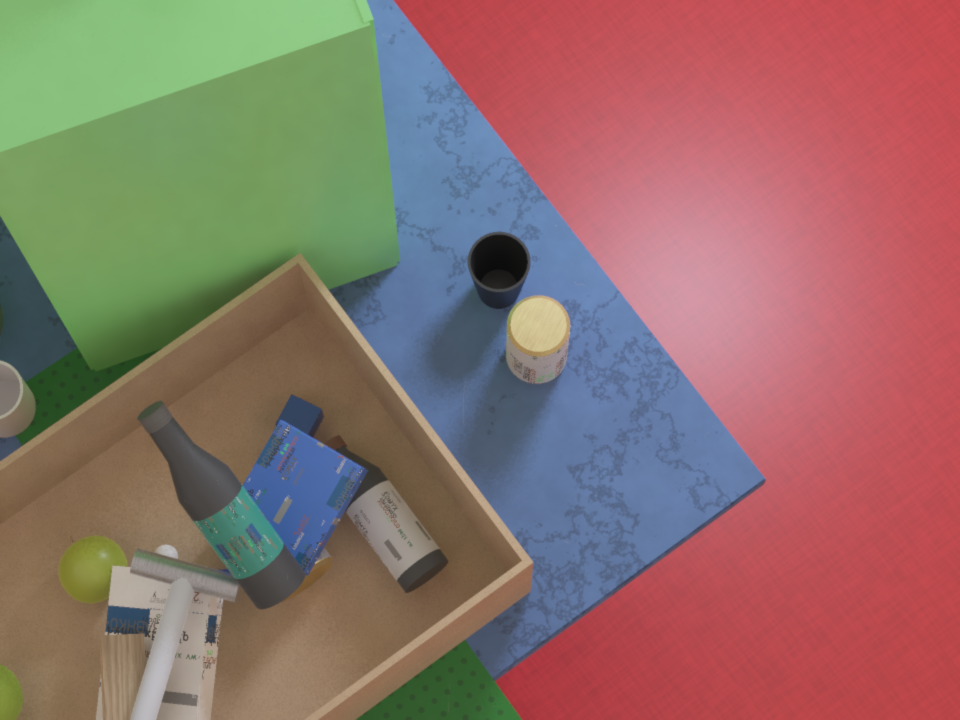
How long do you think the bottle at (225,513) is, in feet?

0.8

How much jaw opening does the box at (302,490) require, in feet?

0.3

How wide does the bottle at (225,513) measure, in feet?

0.2

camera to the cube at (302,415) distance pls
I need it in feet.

8.9

